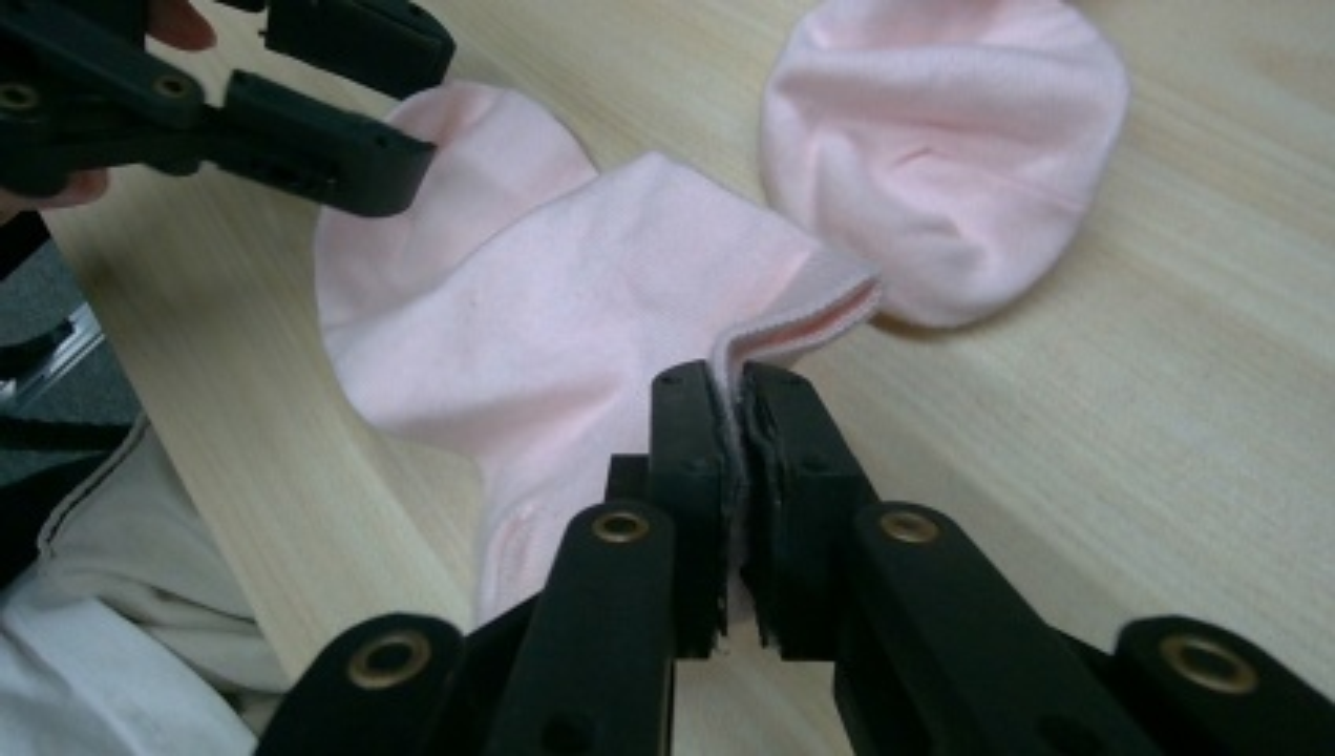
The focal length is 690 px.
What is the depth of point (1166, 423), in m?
0.125
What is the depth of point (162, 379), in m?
0.198
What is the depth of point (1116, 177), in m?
0.143
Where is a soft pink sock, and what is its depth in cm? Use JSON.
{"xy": [552, 278], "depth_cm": 12.7}
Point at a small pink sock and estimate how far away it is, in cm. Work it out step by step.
Pixel: (949, 102)
Edge pixels: (763, 163), (1103, 163)
Span in pixels = 1103 - 763 = 340 px
Physical span: about 6.8 cm
Distance = focal length * physical span / span in pixels = 690 * 6.8 / 340 = 13.8 cm
